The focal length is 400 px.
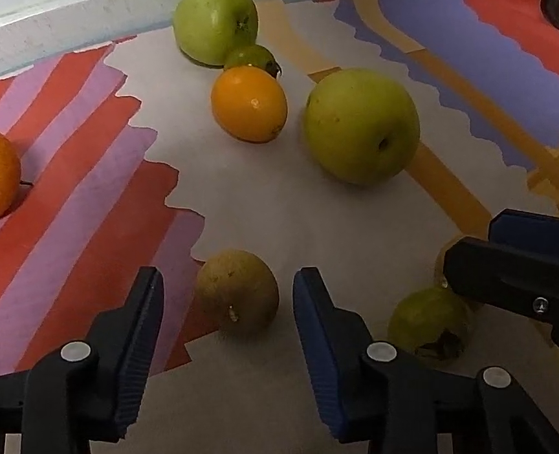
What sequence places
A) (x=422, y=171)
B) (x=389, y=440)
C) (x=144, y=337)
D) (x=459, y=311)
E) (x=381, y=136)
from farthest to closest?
(x=422, y=171)
(x=381, y=136)
(x=459, y=311)
(x=144, y=337)
(x=389, y=440)

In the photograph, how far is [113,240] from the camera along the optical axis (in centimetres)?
14.5

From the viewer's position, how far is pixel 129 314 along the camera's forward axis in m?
0.090

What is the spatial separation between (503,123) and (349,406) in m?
0.221

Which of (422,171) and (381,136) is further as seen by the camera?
(422,171)

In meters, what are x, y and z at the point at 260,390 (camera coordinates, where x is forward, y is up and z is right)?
(0.121, -0.053, -0.005)

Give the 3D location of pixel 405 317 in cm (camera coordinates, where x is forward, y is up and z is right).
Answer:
(11.9, -2.9, 4.0)

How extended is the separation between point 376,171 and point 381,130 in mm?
17

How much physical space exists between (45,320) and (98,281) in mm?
25

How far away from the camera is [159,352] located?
0.124m

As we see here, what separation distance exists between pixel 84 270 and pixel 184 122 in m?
0.089

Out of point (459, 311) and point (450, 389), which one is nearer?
point (450, 389)

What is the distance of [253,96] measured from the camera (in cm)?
16.7

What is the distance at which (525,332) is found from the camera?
0.140m

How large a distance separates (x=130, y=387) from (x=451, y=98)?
9.32 inches

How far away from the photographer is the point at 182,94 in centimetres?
20.0

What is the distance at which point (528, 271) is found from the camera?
0.319ft

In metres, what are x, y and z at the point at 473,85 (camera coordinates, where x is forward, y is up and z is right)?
(0.242, 0.093, 0.138)

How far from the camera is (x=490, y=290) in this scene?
10.9cm

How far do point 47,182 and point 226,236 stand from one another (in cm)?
8.6

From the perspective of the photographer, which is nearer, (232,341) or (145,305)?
(145,305)

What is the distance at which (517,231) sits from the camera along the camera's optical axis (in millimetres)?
133

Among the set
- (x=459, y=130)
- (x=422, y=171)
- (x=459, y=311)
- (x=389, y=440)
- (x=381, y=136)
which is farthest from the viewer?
(x=459, y=130)
